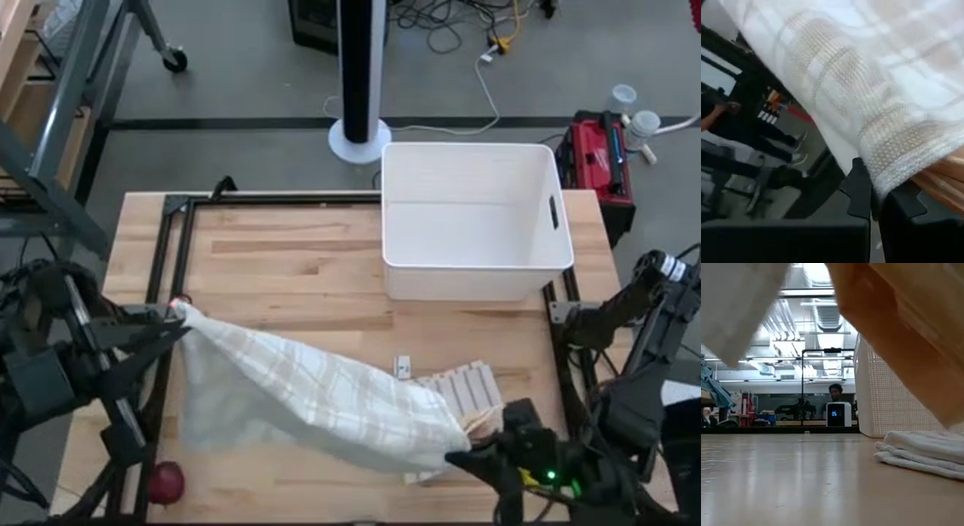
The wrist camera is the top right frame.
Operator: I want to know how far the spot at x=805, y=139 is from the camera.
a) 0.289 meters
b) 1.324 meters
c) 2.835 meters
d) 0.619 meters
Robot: c
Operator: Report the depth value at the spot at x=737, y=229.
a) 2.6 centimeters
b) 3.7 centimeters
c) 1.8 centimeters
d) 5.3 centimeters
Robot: b
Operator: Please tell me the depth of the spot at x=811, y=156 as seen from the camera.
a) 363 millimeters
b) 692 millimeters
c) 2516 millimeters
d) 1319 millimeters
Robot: c
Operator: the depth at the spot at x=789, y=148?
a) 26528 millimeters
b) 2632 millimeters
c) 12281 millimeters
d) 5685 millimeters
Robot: b
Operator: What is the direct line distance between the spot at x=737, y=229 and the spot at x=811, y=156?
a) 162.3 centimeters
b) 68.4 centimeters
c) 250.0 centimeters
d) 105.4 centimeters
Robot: c
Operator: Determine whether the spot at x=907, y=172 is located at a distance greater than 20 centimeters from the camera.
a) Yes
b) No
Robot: b
